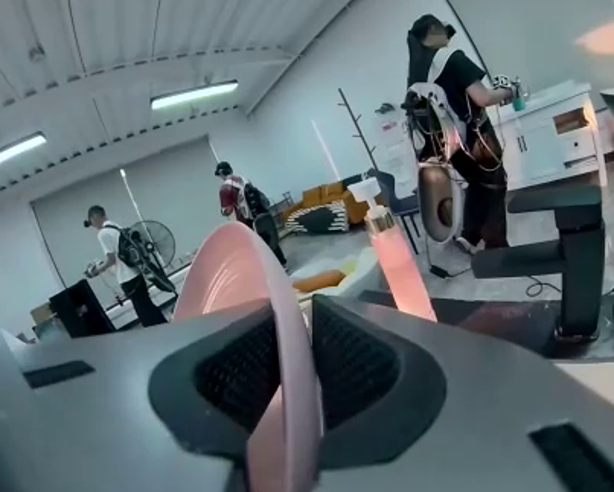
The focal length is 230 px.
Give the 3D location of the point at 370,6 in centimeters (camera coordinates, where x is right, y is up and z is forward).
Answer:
(77.3, 269.3, 169.5)

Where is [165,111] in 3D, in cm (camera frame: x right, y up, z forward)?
(-231.8, 203.0, 291.7)

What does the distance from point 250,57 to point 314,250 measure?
2798 mm

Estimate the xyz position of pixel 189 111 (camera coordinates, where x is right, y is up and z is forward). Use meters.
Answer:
(-2.127, 2.279, 3.348)

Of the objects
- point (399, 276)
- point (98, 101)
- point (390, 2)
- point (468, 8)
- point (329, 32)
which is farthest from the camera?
point (329, 32)

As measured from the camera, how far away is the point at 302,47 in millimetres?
2449

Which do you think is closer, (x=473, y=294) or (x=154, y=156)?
(x=473, y=294)

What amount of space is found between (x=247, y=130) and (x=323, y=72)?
2.23 metres

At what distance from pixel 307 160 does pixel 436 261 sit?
2861 millimetres

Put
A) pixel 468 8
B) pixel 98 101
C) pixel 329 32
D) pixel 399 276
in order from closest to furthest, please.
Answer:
pixel 399 276
pixel 468 8
pixel 98 101
pixel 329 32

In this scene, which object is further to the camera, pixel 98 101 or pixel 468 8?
pixel 98 101

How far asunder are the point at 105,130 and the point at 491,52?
5004 millimetres

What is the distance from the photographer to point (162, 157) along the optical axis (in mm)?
3519

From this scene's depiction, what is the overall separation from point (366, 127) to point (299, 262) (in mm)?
2005

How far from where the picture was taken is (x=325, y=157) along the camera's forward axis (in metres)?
3.50

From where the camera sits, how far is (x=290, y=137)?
379.4cm

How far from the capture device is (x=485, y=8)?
1.10 metres

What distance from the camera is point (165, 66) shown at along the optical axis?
1781 mm

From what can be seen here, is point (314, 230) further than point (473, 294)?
Yes

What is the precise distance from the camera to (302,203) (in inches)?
164.98

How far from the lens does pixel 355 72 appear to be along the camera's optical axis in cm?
234.7

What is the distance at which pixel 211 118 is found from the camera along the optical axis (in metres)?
3.84

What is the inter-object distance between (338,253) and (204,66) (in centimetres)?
276.2
